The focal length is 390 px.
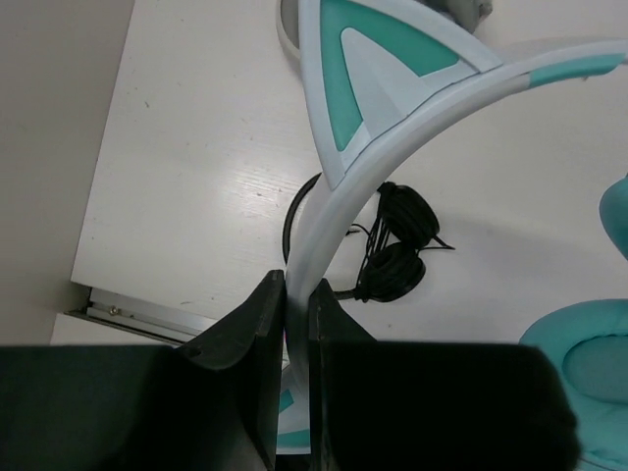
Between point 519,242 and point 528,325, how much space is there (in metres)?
0.096

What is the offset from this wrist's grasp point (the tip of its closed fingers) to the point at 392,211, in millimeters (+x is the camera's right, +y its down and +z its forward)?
(87, -45, 248)

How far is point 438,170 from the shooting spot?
1.483 ft

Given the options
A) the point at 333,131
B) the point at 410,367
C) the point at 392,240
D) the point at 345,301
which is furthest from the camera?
the point at 345,301

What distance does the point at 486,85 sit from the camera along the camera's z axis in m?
0.095

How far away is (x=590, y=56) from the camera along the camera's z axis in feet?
0.310

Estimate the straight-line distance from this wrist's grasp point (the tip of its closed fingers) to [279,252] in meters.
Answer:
0.319

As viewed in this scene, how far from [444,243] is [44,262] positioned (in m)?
0.465

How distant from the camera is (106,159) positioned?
48.6 cm

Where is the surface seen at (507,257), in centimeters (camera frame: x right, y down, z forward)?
(22.5, 2.1, 44.5)

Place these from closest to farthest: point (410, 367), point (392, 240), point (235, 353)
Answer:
point (410, 367)
point (235, 353)
point (392, 240)

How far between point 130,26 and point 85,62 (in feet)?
0.293

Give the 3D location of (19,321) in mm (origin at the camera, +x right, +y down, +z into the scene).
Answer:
(-329, 92, 425)

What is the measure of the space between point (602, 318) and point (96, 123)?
0.530m

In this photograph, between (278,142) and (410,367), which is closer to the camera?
(410,367)

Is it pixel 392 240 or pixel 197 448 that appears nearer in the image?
pixel 197 448

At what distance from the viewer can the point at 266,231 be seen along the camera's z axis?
1.537 ft

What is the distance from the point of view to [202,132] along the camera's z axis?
476 mm

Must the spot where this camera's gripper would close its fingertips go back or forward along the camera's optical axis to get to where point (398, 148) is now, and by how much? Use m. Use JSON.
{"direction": "back", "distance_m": 0.047}

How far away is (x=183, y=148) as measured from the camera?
0.478 metres

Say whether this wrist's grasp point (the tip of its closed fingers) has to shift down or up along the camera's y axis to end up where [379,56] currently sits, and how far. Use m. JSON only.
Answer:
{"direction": "up", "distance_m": 0.062}

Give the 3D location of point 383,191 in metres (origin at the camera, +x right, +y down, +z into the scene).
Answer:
(0.074, -0.050, 0.413)

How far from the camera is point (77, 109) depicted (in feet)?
1.434

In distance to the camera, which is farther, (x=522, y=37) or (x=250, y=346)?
(x=522, y=37)

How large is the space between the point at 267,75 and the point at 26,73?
0.246 metres

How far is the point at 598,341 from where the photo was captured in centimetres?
16.5
